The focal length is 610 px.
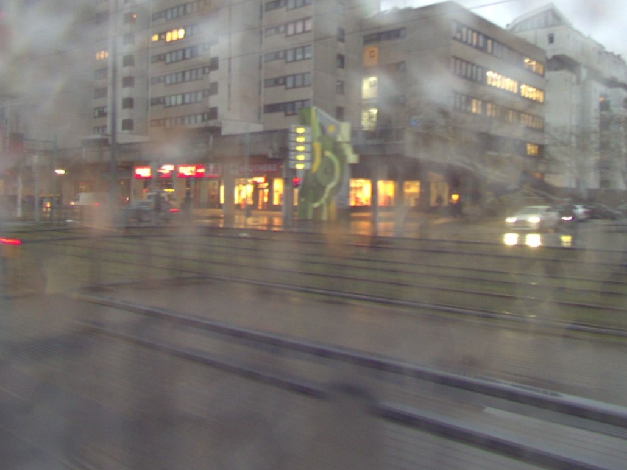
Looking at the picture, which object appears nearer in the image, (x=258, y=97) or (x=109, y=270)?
(x=109, y=270)

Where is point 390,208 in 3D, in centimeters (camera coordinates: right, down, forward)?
(757, -254, 5921)

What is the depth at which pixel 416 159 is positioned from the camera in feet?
146

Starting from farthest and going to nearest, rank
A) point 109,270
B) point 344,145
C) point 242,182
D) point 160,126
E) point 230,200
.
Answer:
point 160,126 > point 242,182 > point 230,200 > point 344,145 > point 109,270

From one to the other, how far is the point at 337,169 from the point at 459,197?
22.8m

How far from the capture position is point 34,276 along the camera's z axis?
10726 mm

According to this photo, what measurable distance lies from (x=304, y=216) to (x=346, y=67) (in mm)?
25859

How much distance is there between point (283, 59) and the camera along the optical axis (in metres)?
63.6

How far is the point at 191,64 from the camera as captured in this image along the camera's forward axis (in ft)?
243

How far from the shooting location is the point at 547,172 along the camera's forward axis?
7315 cm

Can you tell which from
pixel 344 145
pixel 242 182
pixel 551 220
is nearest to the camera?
pixel 551 220

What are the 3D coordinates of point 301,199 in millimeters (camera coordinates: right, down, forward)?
(-859, -2594, 45556)

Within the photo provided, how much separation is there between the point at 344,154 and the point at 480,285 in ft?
107

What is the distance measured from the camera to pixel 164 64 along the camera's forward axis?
255ft

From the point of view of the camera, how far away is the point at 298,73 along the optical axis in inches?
2451

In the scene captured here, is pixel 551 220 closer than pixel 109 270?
No

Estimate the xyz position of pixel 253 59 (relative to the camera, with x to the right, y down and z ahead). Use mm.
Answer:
(-6564, -18860, 66003)

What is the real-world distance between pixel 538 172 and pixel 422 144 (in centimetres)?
3510

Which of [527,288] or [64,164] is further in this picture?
[64,164]

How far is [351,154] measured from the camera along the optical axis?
4244 cm

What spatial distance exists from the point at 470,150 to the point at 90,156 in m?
41.1

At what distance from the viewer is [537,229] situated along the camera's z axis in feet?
109

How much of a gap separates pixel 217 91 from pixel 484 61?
29799 millimetres
